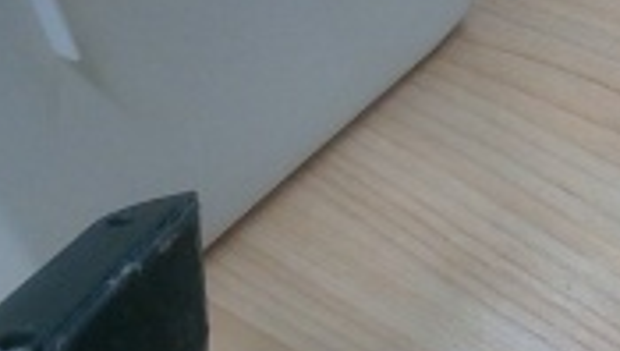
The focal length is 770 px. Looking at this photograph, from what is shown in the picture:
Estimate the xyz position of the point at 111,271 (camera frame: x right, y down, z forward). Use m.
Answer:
(-0.019, 0.010, 0.079)

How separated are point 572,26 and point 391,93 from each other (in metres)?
0.06

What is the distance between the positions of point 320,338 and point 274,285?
0.02 m

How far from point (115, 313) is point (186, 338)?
0.02 metres

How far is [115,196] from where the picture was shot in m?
0.15

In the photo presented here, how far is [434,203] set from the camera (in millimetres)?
187

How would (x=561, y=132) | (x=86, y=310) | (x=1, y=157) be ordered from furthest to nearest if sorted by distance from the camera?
(x=561, y=132) → (x=1, y=157) → (x=86, y=310)

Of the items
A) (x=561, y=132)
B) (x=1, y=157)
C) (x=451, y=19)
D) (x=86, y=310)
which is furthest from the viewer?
(x=451, y=19)

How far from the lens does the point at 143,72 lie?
14.7cm

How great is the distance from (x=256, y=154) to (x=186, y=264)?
89mm

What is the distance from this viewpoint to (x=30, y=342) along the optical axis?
0.07 meters

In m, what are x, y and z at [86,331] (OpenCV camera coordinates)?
(-0.019, 0.014, 0.072)

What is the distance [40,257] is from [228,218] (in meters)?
0.04

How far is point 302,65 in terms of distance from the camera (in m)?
0.18

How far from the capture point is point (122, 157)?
15.1 centimetres

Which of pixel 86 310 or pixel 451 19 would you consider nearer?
pixel 86 310

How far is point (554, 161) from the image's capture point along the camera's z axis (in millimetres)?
191

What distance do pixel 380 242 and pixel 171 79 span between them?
2.42 inches

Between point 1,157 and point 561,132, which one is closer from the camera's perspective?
point 1,157

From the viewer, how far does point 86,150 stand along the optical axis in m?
0.14

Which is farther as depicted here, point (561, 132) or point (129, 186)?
point (561, 132)

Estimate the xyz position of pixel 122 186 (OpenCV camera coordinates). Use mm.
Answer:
(-35, 2, 154)

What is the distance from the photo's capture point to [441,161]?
19.8 cm
